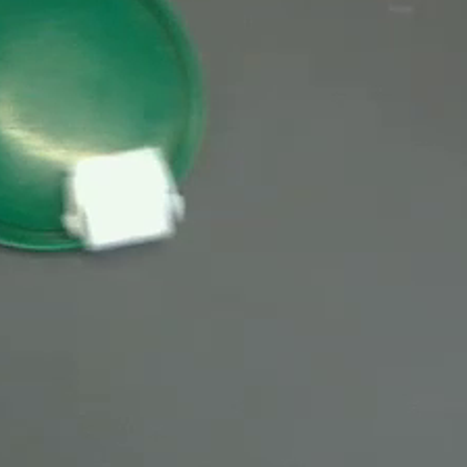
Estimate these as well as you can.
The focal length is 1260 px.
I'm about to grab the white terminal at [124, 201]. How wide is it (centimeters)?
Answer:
Looks like 3.1 centimeters.
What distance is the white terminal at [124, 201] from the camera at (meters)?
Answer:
Close to 0.347 meters.
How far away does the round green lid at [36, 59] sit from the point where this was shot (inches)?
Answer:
It's 13.7 inches away.
